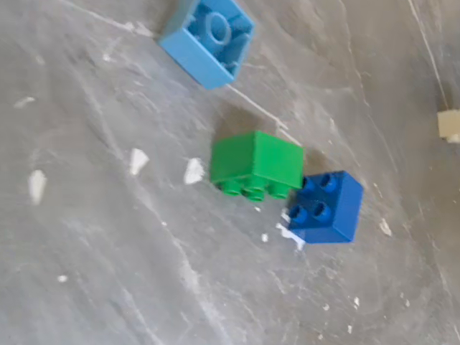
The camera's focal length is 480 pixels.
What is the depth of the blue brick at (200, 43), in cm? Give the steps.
Real size: about 3.8 cm
Opposite edges: (180, 64), (238, 6)
Size in the image = sqrt((238 - 180)^2 + (64 - 6)^2) = 82 px
Distance = focal length * real size / size in the image = 480 * 3.8 / 82 = 22.2 cm
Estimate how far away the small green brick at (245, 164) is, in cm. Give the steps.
Real size: about 4.3 cm
Opposite edges: (211, 160), (301, 172)
Size in the image = sqrt((301 - 211)^2 + (172 - 160)^2) = 91 px
Distance = focal length * real size / size in the image = 480 * 4.3 / 91 = 22.7 cm
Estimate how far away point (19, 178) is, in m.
0.171
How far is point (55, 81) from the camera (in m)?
0.182
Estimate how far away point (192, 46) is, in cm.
20.3
